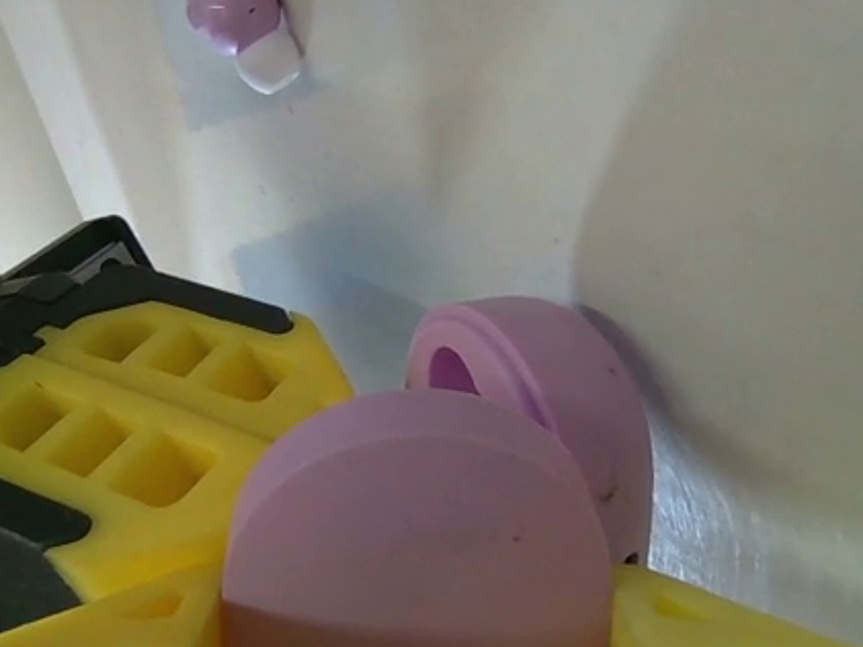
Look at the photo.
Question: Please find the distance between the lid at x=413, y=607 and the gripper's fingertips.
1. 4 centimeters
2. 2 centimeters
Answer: 2

